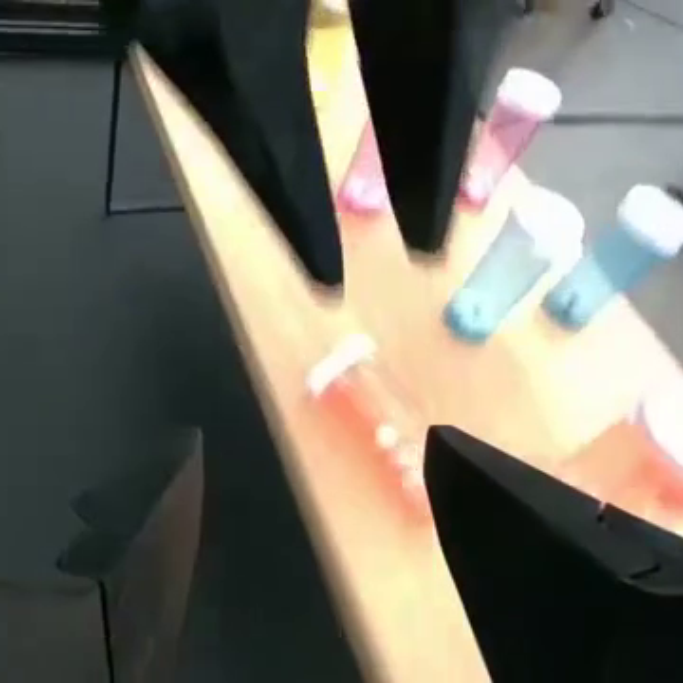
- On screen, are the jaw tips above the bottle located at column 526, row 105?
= no
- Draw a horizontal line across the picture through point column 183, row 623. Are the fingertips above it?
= yes
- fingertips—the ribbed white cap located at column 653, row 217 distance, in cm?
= 20.5
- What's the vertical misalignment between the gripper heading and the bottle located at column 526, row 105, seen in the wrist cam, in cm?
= up: 6.0
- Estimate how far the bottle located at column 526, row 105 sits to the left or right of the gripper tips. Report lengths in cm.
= right: 11.2
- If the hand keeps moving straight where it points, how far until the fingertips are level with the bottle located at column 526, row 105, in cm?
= 19.9
